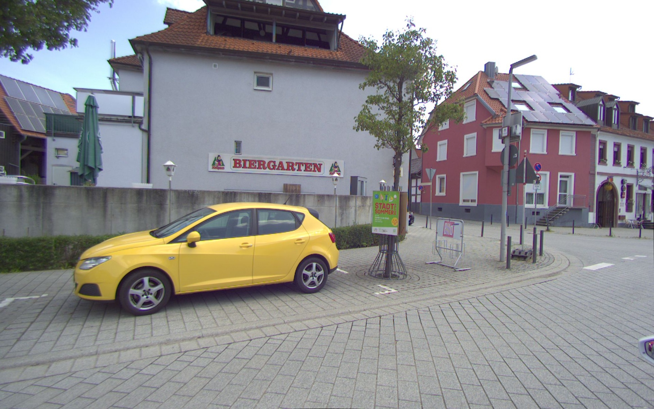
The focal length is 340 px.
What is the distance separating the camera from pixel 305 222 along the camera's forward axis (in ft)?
18.6

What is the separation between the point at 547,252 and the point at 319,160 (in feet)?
30.9

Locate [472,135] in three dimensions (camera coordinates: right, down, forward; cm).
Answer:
(1229, -586, 2877)

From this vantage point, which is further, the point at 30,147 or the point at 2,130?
the point at 30,147

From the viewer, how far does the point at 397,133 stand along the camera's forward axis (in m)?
6.83

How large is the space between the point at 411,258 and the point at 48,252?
8.07 m

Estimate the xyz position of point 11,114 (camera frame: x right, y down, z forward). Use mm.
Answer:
(-24132, -6722, 25463)

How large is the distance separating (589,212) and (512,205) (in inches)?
285

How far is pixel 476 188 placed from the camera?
28.2 m

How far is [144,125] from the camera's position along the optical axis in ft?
45.9

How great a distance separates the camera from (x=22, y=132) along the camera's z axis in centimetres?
2532

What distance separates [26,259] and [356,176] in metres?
9.71

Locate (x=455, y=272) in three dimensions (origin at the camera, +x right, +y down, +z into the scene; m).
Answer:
(2.74, 1.37, 7.30)

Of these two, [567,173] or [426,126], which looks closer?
[426,126]

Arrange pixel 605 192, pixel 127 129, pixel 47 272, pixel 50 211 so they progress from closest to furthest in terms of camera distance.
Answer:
pixel 47 272, pixel 50 211, pixel 127 129, pixel 605 192

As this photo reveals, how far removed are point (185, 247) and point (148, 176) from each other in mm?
11169

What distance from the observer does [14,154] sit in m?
25.3

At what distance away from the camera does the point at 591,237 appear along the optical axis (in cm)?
1617

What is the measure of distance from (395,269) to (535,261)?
169 inches

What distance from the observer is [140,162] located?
14029 mm

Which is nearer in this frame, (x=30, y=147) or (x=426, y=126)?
(x=426, y=126)

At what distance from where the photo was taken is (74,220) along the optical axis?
7555 mm

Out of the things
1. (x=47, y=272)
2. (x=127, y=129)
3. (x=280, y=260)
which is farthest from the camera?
(x=127, y=129)
